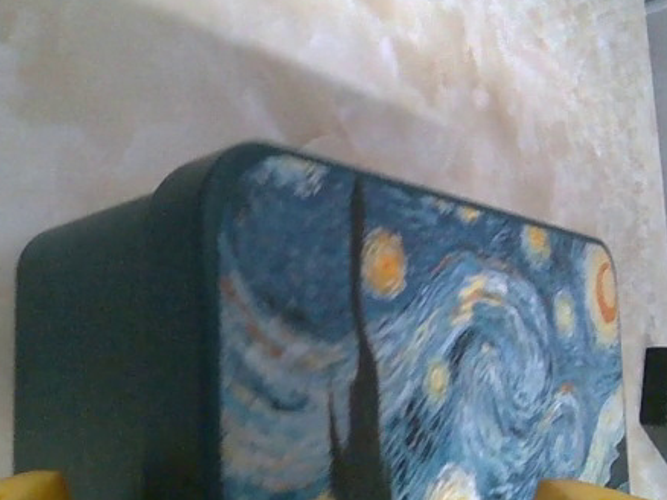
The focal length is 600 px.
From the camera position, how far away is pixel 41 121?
141mm

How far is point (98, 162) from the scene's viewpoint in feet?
0.496

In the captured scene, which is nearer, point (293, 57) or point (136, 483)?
point (136, 483)

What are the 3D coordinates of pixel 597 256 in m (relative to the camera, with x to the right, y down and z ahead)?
(0.085, 0.002, 0.197)

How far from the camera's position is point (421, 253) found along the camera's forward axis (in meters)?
0.120

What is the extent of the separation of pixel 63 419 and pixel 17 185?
0.191ft

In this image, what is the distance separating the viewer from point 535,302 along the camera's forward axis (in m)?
0.158

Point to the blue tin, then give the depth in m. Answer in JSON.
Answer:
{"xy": [428, 421], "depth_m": 0.116}

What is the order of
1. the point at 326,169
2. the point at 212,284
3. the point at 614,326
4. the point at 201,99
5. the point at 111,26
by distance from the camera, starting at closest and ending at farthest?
the point at 212,284 < the point at 326,169 < the point at 111,26 < the point at 201,99 < the point at 614,326

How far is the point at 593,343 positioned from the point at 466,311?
0.077 meters

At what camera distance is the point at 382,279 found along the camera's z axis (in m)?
0.110

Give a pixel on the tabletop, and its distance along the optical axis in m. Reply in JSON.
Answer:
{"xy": [125, 69], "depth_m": 0.161}

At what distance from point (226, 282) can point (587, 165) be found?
15.86 inches

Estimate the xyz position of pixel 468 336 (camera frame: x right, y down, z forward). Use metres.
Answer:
(0.029, 0.019, 0.130)

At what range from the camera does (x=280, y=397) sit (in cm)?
8.8

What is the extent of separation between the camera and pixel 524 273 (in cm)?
15.5

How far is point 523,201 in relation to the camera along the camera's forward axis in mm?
343

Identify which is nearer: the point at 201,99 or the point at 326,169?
the point at 326,169

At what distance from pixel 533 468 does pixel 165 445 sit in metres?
0.102
